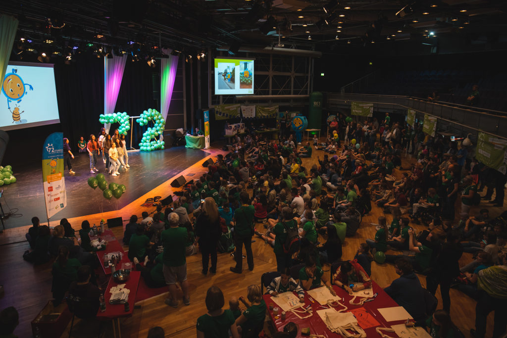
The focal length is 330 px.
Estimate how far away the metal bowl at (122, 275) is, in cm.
411.3
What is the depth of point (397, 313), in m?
3.469
